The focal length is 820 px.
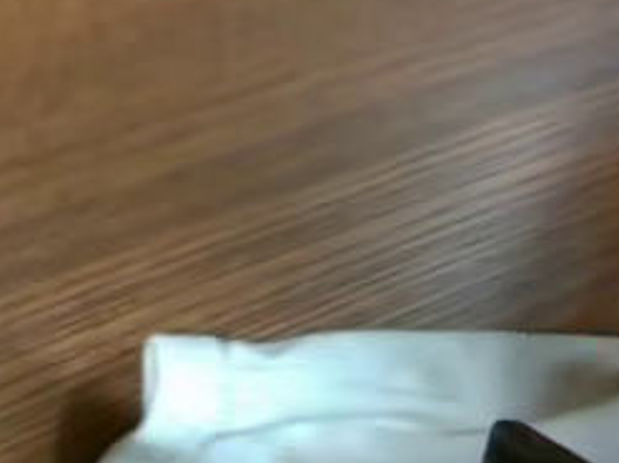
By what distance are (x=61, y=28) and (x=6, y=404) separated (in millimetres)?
83

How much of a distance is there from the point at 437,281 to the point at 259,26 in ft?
0.238

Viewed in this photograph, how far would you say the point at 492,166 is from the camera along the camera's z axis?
0.209 meters

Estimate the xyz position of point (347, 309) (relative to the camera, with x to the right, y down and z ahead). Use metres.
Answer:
(0.007, 0.017, 0.188)

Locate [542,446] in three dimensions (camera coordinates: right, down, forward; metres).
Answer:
(0.023, 0.022, 0.093)

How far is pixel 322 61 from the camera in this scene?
0.650 feet

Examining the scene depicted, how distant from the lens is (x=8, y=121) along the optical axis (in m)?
0.168

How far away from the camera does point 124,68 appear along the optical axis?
0.180 metres

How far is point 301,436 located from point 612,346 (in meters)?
0.081

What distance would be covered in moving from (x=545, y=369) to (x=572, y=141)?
57mm

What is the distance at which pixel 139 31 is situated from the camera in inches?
7.19

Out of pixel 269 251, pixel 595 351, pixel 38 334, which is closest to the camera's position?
pixel 38 334

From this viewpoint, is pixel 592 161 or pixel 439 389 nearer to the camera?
pixel 439 389

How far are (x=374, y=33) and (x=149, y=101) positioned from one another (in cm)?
6.0

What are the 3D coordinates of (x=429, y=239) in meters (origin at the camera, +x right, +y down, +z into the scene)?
(0.026, 0.001, 0.199)

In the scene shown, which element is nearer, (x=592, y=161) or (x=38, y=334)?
(x=38, y=334)

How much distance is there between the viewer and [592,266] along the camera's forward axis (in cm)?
21.3

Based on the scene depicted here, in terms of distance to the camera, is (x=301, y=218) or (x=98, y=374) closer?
(x=98, y=374)

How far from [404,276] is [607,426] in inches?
2.26

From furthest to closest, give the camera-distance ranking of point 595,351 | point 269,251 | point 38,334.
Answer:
point 595,351
point 269,251
point 38,334

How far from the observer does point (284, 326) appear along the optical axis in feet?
0.596

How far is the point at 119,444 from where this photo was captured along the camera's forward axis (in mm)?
162

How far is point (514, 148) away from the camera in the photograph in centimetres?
21.2
